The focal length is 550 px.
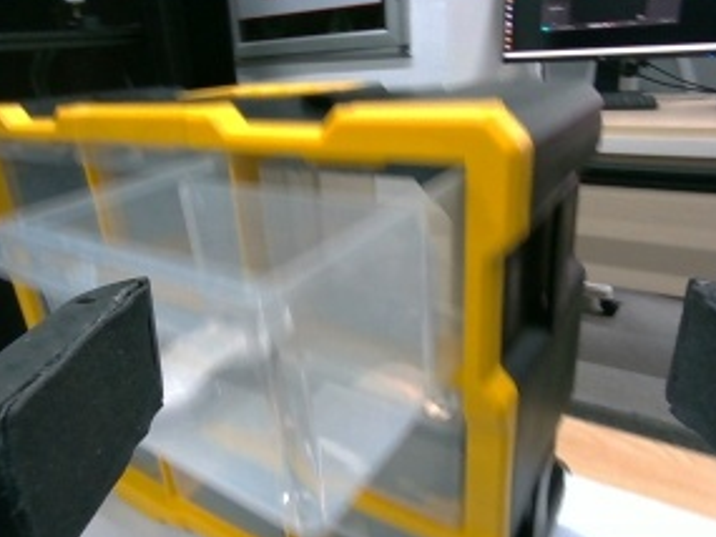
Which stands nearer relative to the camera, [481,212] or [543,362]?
[481,212]

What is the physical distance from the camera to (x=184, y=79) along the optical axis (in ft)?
4.835

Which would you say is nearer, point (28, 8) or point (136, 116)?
point (136, 116)

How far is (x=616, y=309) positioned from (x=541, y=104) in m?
1.869

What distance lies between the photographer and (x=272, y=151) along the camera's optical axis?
228mm

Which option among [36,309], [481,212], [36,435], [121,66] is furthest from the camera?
[121,66]

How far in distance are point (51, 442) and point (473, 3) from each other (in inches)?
62.09

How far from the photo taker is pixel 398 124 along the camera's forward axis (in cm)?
19.2

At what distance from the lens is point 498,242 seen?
187mm

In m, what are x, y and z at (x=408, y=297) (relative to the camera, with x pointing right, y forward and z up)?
(0.017, 0.184, -0.010)

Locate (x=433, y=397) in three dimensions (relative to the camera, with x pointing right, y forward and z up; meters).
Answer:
(0.029, 0.211, -0.050)

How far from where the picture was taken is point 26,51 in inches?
52.30

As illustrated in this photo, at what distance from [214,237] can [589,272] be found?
1373mm

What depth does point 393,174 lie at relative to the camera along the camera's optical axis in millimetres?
201

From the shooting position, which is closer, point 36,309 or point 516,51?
point 36,309

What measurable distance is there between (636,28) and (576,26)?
0.520 feet

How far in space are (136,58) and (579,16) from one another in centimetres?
125.0

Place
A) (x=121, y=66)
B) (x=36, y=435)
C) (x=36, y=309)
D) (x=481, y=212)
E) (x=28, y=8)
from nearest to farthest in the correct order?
(x=36, y=435), (x=481, y=212), (x=36, y=309), (x=28, y=8), (x=121, y=66)

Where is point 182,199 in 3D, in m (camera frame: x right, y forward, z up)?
(-0.075, 0.235, 0.030)

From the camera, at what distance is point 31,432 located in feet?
0.208

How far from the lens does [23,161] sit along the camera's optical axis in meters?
0.358

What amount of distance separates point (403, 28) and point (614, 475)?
1.228 meters

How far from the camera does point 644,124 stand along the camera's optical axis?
1.254 metres
